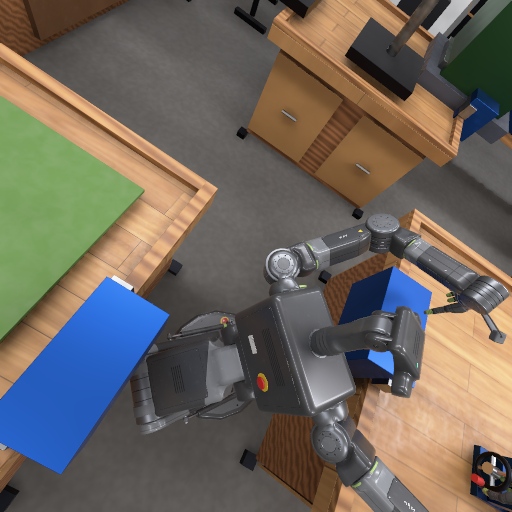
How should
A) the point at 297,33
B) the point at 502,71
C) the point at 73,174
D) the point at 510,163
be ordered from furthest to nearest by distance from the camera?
1. the point at 510,163
2. the point at 502,71
3. the point at 297,33
4. the point at 73,174

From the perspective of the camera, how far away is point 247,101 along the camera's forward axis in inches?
100.80

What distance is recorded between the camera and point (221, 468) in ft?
4.975

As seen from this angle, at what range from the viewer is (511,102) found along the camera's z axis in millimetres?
1820

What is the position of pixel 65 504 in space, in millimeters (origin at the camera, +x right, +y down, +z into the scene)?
(-837, 1092, 1275)

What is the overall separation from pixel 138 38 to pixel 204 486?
3184mm

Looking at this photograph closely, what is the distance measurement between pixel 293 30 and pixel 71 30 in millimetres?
1771

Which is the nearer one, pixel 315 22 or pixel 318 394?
pixel 318 394

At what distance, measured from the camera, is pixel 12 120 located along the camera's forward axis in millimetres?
881

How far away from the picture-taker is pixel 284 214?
88.59 inches

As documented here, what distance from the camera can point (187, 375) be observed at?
990 mm

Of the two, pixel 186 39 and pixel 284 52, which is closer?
pixel 284 52

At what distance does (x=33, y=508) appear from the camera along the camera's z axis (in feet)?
4.061

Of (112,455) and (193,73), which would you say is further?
(193,73)

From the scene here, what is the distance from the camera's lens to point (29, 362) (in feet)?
2.387

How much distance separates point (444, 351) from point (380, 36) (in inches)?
71.85

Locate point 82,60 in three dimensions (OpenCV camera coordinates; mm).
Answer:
(-1277, -1439, 2134)

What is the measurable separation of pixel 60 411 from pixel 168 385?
443 mm

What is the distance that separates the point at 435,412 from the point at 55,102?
1.752m

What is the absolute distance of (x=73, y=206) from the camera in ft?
2.789

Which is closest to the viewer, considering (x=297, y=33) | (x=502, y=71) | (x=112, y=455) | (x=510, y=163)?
(x=112, y=455)

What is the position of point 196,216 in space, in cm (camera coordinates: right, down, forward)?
(-20.5, -13.6, 99.9)

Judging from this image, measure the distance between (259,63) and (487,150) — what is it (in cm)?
310.3
